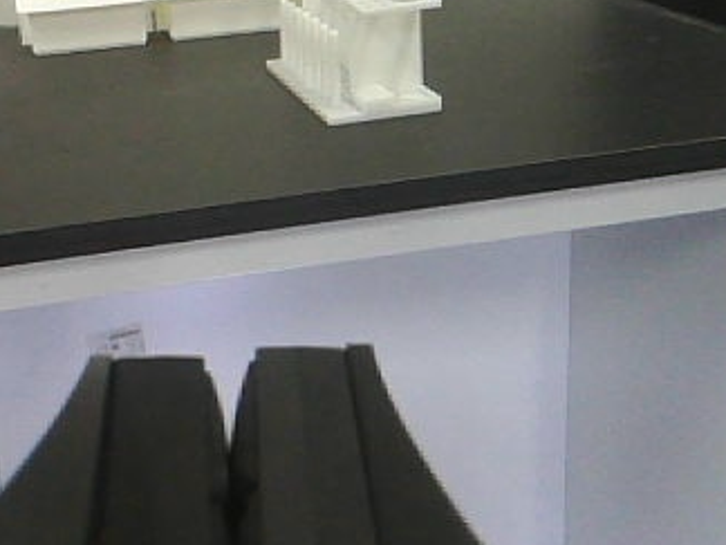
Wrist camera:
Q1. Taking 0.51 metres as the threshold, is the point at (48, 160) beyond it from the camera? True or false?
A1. true

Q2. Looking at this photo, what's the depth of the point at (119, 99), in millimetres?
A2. 992 millimetres

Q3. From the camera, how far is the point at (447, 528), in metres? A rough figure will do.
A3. 0.09 metres

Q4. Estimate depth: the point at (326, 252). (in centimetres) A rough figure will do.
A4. 79 centimetres

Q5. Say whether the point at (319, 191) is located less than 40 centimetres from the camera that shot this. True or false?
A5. false

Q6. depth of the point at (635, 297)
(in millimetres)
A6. 1171 millimetres

